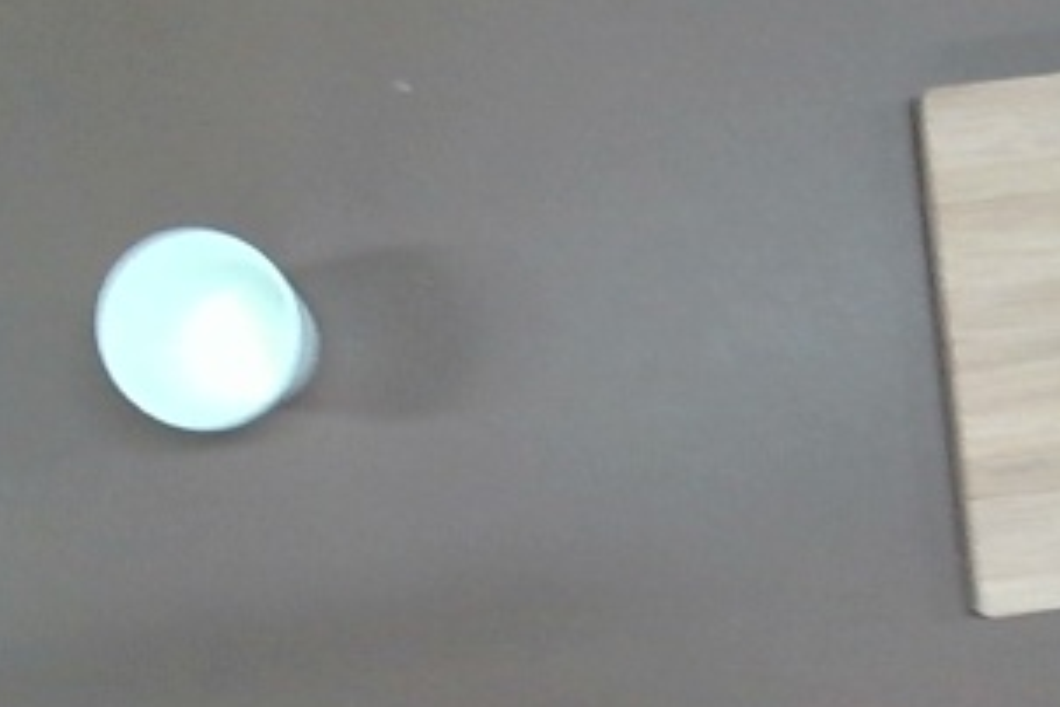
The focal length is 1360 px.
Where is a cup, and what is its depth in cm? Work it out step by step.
Position in the image: (208, 334)
Endpoints: (143, 244), (257, 415)
Size in pixels = √((257 - 143)² + (415 - 244)²) = 206 px
Actual size ≈ 8.3 cm
Depth = focal length · actual size / size in pixels = 1360 · 8.3 / 206 = 54.8 cm
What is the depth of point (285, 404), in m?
0.609
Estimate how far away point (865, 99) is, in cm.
60.9
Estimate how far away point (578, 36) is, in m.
0.600
